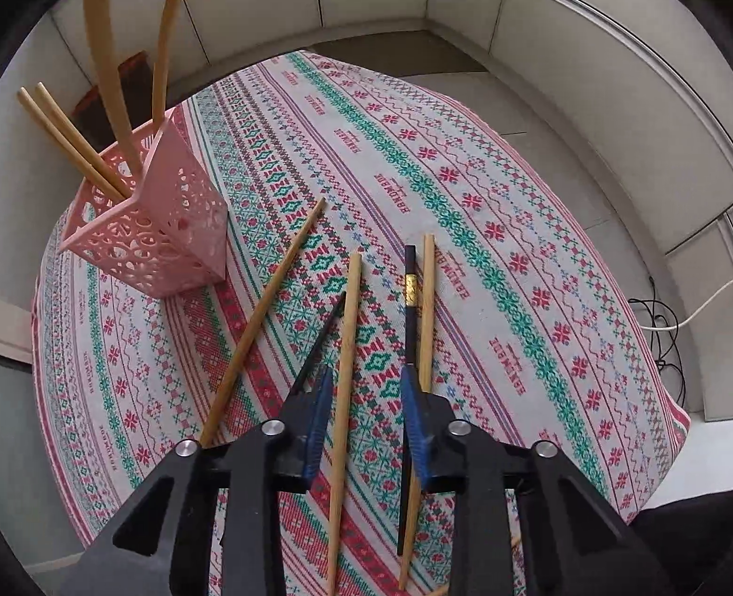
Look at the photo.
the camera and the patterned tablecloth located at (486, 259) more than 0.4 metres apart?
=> no
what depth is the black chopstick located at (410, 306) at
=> It's 17 centimetres away.
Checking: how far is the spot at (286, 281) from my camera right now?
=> It's 18 centimetres away.
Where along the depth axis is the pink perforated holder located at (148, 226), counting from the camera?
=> Depth: 11 centimetres.
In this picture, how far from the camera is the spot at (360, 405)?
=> Around 16 centimetres.
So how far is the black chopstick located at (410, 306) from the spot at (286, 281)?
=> Best guess: 8 centimetres.
